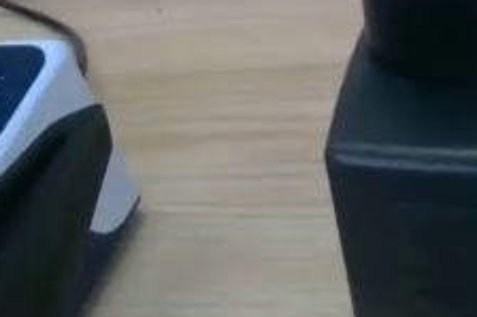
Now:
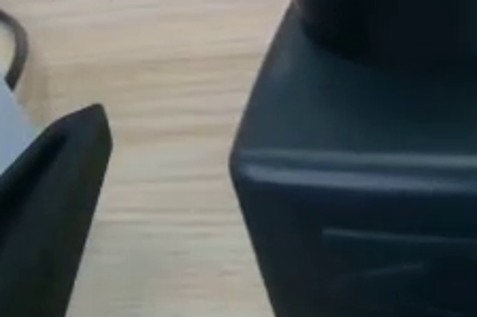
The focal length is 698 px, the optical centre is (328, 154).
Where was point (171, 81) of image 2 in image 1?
[218, 90]
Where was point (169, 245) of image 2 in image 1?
[222, 235]
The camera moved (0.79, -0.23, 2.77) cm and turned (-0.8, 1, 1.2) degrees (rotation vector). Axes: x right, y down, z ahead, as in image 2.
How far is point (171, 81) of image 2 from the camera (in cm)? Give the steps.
Same point in image 1: (218, 90)
Lens distortion: small
Without the rotation = (218, 90) rotated by (0.8, -1, -1.2) degrees = (204, 82)
Shift in x = 204 − 171 = 33 px
Pixels from centre = 204 − 328 = -124 px
Depth = (focal length × move right − pixels from centre × move ahead) ÷ shift = (698 × 0.79 − (-124) × 2.77) ÷ 33 = (551.42 − (-343.48)) ÷ 33 = 894.9 ÷ 33 = 27.1 cm
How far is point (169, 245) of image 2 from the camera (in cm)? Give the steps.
Same point in image 1: (222, 235)
Lens distortion: small
Without the rotation = (222, 235) rotated by (0.8, -1, -1.2) degrees = (211, 228)
Shift in x = 211 − 169 = 42 px
Pixels from centre = 211 − 328 = -117 px
Depth = (focal length × move right − pixels from centre × move ahead) ÷ shift = (698 × 0.79 − (-117) × 2.77) ÷ 42 = (551.42 − (-324.09)) ÷ 42 = 875.51 ÷ 42 = 20.8 cm
